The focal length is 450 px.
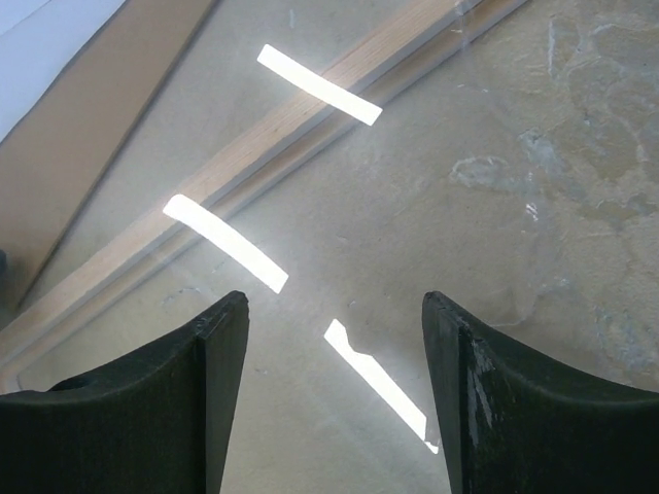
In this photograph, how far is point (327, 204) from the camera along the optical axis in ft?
0.660

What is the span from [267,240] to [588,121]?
5.57 inches

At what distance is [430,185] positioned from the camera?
0.182 meters

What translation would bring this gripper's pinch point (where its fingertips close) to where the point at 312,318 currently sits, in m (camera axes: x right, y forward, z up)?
(-0.010, 0.055, -0.015)

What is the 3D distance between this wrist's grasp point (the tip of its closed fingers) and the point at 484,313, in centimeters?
6.4

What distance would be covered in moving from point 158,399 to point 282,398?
143 mm

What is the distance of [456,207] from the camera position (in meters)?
0.177

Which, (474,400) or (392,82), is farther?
(392,82)

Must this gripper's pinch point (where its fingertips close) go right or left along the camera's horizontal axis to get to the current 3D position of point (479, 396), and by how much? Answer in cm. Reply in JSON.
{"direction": "right", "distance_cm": 2.8}

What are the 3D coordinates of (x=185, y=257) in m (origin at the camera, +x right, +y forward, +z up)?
(-0.075, 0.235, -0.006)

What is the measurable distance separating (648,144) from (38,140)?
32.1 cm

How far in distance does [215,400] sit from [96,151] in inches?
8.15

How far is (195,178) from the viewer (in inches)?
8.25

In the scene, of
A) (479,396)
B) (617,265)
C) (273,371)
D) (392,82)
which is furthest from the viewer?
(273,371)

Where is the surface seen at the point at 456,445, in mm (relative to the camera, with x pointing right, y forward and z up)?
(31, 106, -48)

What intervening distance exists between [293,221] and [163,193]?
0.082m

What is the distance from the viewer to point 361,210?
194 millimetres

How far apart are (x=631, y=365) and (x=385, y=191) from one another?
11.1 cm

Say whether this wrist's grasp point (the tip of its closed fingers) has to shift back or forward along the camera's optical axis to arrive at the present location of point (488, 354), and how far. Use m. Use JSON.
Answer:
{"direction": "back", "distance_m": 0.060}

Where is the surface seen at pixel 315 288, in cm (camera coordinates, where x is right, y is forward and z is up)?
(-0.6, 20.4, -1.9)

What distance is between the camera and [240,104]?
22.1 cm

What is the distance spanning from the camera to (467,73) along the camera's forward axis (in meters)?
0.175

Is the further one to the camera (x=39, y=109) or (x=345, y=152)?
(x=39, y=109)

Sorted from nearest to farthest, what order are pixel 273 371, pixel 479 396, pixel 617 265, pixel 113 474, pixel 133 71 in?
pixel 113 474 → pixel 479 396 → pixel 617 265 → pixel 273 371 → pixel 133 71

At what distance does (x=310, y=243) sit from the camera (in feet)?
0.672

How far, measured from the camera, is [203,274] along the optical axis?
23.0 cm

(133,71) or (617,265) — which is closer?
(617,265)
